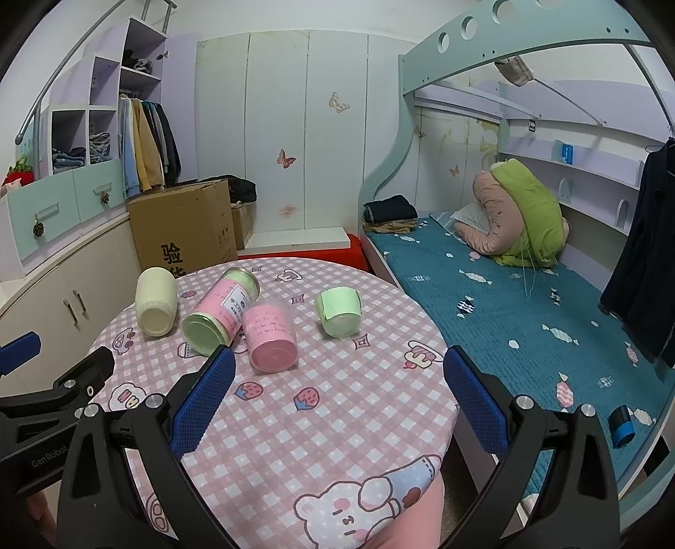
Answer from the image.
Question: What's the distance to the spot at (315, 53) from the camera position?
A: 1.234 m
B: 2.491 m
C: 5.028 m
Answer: A

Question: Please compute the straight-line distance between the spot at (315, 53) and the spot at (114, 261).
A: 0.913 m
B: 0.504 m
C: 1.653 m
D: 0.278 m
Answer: C

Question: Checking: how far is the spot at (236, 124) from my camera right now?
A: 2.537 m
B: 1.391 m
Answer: B

